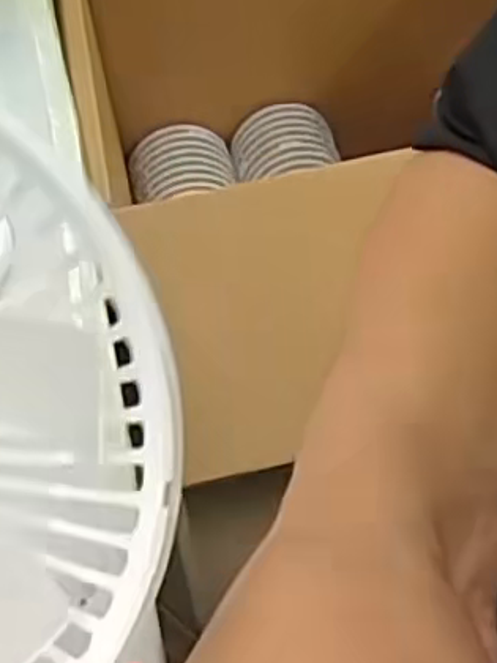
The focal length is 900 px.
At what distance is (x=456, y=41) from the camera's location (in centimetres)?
95.2

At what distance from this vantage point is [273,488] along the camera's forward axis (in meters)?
0.502

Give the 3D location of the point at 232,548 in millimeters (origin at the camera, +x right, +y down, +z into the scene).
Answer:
(-9, 123, 507)

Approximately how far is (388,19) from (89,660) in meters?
0.870

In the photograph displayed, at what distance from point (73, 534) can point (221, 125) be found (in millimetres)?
861

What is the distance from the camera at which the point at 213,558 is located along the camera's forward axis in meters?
0.507

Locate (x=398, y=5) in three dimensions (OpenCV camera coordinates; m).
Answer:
(0.148, -0.320, 0.914)

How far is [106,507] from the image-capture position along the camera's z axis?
15.9cm

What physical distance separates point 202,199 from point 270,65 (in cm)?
46.0

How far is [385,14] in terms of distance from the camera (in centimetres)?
91.7

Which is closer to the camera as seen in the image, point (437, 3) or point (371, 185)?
point (371, 185)

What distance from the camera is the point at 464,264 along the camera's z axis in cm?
27.6

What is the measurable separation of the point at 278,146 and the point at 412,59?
0.163 m

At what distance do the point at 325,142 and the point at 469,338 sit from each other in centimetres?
75.8

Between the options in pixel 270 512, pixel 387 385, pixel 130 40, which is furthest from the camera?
pixel 130 40

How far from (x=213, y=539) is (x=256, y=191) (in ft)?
0.661

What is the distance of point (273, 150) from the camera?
0.978 metres

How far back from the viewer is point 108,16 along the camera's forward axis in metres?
0.859

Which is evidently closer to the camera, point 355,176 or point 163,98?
point 355,176

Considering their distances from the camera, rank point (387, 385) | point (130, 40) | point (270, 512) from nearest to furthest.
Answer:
point (387, 385) → point (270, 512) → point (130, 40)

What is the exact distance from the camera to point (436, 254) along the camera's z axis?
28.0 centimetres

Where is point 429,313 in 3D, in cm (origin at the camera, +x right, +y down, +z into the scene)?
(5.2, -0.5, 26.2)

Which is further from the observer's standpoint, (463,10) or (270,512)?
(463,10)
